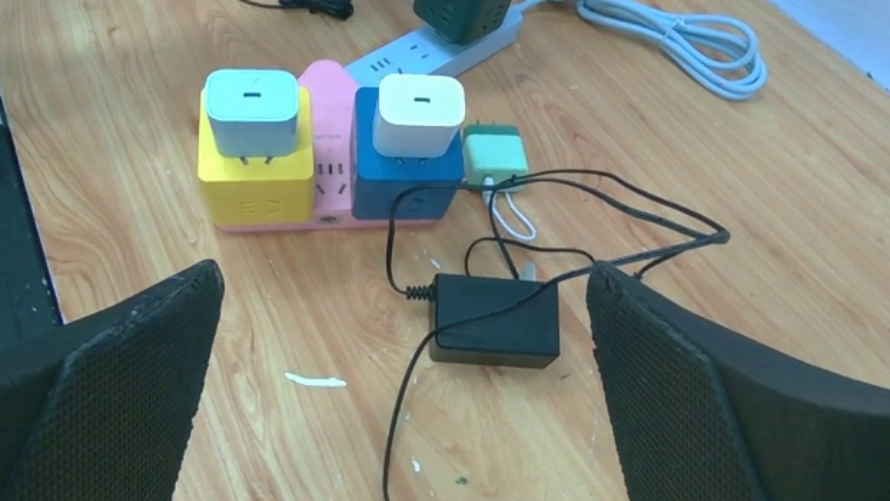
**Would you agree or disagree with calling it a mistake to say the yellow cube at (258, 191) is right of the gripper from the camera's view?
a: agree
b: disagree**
a

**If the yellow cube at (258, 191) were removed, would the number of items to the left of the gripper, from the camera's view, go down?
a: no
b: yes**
b

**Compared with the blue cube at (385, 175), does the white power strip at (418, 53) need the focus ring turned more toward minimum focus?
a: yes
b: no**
b

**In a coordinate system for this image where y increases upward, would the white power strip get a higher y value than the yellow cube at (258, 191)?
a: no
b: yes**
b

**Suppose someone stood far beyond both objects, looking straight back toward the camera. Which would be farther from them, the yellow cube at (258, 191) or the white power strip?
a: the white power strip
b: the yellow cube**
b

